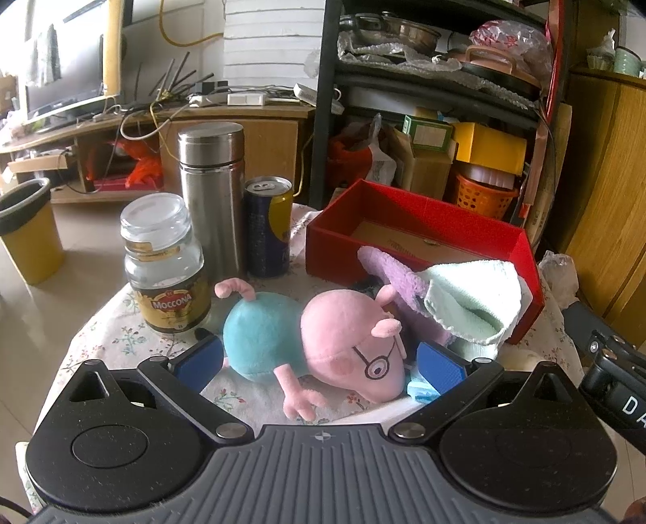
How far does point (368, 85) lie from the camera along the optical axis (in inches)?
22.99

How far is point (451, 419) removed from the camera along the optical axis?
2.48 inches

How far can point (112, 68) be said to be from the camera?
0.732 meters

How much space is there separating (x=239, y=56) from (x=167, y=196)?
0.916 metres

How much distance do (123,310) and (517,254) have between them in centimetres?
53.6

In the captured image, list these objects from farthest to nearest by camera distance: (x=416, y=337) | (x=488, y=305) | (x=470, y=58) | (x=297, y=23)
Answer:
(x=297, y=23), (x=470, y=58), (x=416, y=337), (x=488, y=305)

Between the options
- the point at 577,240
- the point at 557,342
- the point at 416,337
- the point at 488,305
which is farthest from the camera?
the point at 577,240

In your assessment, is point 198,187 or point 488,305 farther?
point 198,187

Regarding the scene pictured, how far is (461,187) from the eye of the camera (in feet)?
2.635

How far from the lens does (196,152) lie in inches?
9.02

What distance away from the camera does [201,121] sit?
0.688 m

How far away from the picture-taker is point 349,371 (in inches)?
8.28

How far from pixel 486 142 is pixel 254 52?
0.797 m

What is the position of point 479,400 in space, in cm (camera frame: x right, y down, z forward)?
(4.4, 3.6, 7.2)

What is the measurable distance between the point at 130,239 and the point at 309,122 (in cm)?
60.9

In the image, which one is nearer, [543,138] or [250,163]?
[543,138]

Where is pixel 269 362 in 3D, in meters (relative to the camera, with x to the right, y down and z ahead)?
(-0.039, 0.067, 0.215)

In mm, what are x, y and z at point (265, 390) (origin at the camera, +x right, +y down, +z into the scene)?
(-50, 105, 250)

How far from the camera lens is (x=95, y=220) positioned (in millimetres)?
917

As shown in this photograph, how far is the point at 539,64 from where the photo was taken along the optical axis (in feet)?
1.473

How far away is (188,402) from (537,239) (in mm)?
927

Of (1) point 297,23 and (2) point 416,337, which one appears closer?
(2) point 416,337

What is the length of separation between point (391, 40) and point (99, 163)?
1.001 metres
